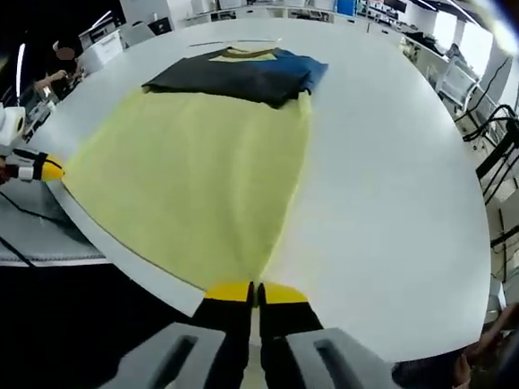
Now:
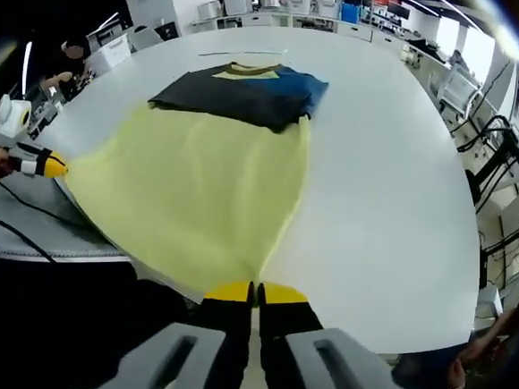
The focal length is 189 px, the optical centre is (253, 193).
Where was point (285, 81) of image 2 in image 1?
[283, 62]
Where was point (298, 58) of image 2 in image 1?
[295, 45]
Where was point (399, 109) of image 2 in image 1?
[402, 92]
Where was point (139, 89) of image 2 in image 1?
[131, 79]
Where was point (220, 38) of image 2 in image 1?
[214, 28]
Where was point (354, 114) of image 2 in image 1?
[358, 93]
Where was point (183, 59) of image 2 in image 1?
[177, 49]
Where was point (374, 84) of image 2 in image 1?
[375, 68]
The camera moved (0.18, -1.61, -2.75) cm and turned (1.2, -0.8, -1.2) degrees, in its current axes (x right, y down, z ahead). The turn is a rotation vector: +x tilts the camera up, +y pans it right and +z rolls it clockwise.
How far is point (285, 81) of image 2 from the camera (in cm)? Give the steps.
Match in image 1: (283, 62)
Lens distortion: too large to triangulate
Depth by eye ~ 30.4 cm
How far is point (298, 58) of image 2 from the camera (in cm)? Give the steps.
Match in image 1: (295, 45)
Lens distortion: too large to triangulate
Depth by eye ~ 39.6 cm
